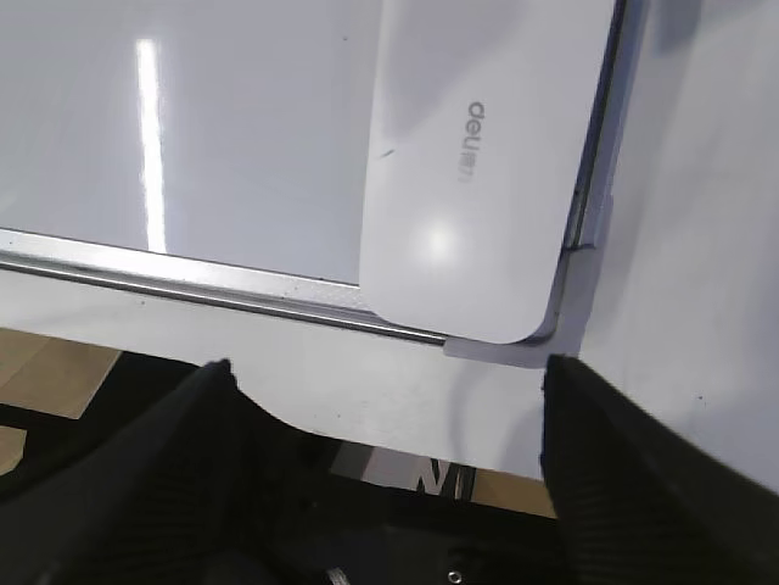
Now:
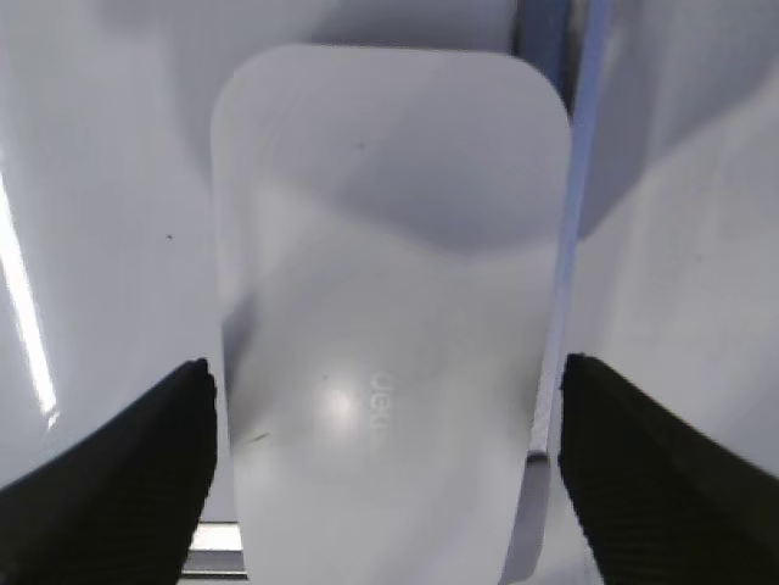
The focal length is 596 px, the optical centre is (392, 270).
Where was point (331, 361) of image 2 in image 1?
[445, 91]
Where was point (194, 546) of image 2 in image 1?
[319, 299]
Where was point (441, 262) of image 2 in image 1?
[529, 17]
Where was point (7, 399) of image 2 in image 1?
[216, 159]
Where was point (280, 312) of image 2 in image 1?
[416, 51]
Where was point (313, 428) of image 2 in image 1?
[425, 147]
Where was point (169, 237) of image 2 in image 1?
[344, 38]
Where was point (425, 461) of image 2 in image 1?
[500, 184]
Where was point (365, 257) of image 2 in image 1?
[478, 11]
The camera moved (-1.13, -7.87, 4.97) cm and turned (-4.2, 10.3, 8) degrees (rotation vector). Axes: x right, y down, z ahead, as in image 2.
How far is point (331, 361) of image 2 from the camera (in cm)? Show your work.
Match in image 1: (445, 91)
Lens distortion: small
With the camera's turn undone = (445, 91) rotated by (4.2, -10.3, -8) degrees = (308, 43)
Parallax in y = 43 − 361 = -318 px
Pixels from centre = 43 − 270 = -227 px
Depth = (focal length × move down − pixels from centre × move ahead) ÷ parallax = (596 × (-7.87) − (-227) × 4.97) ÷ (-318) = (-4690.52 − (-1128.19)) ÷ (-318) = -3562.33 ÷ (-318) = 11.2 cm
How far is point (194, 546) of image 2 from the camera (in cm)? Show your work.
Match in image 1: (319, 299)
Lens distortion: small
With the camera's turn undone = (319, 299) rotated by (4.2, -10.3, -8) degrees = (209, 274)
Parallax in y = 274 − 546 = -272 px
Pixels from centre = 274 − 270 = 4 px
Depth = (focal length × move down − pixels from centre × move ahead) ÷ parallax = (596 × (-7.87) − 4 × 4.97) ÷ (-272) = (-4690.52 − 19.88) ÷ (-272) = -4710.4 ÷ (-272) = 17.3 cm
